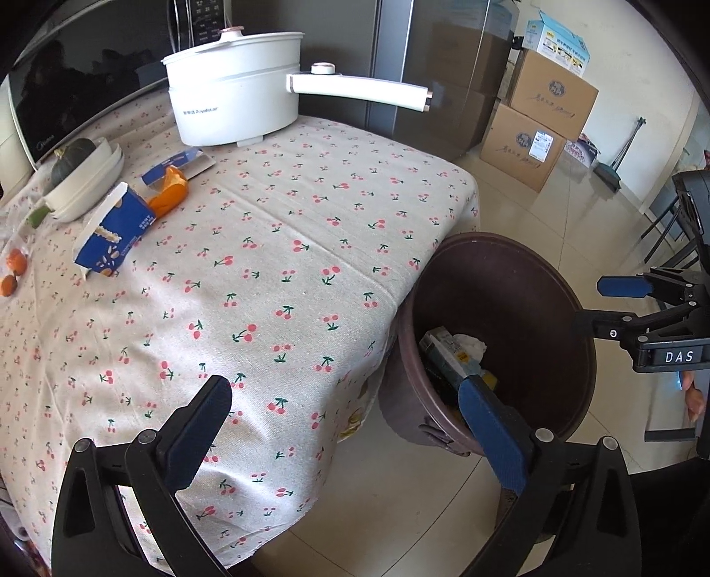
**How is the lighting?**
Bright and fairly even

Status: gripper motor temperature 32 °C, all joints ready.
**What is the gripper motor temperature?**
The gripper motor temperature is 32 °C.

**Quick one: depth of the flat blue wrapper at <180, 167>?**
10.6 in

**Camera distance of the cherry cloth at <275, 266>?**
8.3 in

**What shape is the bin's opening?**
Round

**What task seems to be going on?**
Clearing rubbish off a table

